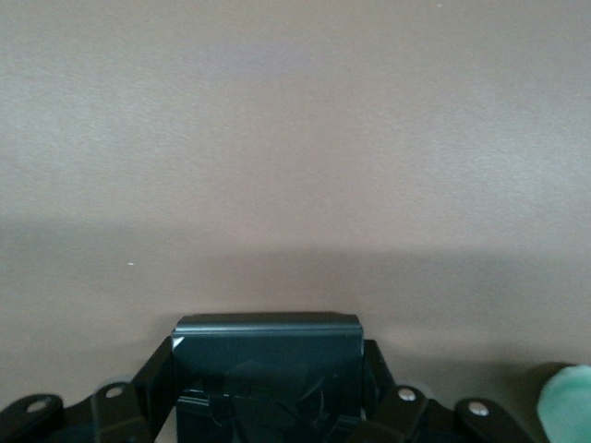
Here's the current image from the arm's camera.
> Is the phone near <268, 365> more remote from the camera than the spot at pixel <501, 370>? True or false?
False
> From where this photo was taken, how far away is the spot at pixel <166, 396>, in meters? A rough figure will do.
0.13 meters
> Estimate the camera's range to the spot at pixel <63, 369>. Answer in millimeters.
149 millimeters
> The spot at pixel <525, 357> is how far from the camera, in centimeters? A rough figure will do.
16 centimeters
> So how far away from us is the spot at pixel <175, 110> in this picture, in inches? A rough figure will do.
6 inches
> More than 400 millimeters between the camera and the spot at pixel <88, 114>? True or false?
False
